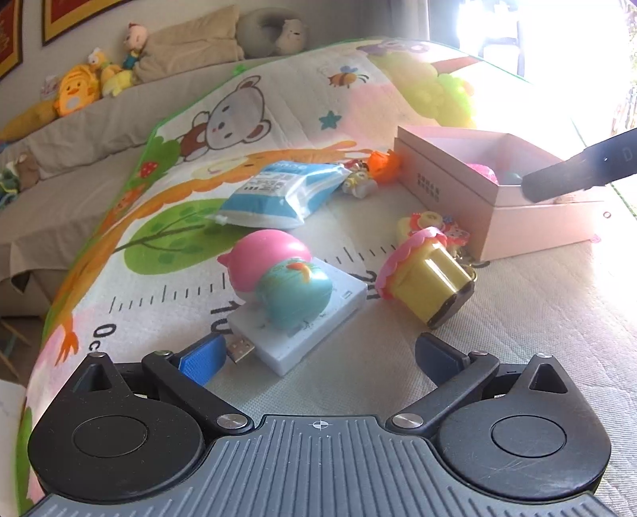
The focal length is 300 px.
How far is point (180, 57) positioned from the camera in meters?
0.905

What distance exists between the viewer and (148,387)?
84 millimetres

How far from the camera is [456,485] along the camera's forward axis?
0.039m

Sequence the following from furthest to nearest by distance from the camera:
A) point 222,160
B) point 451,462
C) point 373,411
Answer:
point 222,160 → point 373,411 → point 451,462

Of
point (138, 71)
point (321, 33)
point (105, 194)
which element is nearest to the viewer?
point (105, 194)

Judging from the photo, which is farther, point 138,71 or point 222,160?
point 138,71

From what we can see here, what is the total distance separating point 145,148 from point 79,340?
68.7cm

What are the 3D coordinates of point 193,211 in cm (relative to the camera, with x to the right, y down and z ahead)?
(-14.7, -6.0, 32.2)

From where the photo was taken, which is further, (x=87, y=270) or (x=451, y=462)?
(x=87, y=270)

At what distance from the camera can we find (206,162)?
0.559 metres

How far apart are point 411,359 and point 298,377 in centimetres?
6.5

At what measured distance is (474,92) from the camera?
1.555 ft

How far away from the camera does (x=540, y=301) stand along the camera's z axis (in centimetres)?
18.3

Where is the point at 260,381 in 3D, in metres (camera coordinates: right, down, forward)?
(-0.032, 0.066, 0.152)

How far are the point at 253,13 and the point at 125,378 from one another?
1432 millimetres

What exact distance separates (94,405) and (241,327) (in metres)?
0.106

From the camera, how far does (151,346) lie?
0.170 meters

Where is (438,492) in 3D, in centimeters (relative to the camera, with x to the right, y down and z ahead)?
(2.1, 4.1, 3.8)

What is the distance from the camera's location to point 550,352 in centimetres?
14.6

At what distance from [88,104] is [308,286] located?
5.010 feet

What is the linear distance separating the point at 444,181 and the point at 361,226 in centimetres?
9.1

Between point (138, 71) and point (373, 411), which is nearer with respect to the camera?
point (373, 411)

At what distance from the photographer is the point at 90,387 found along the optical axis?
6.8cm
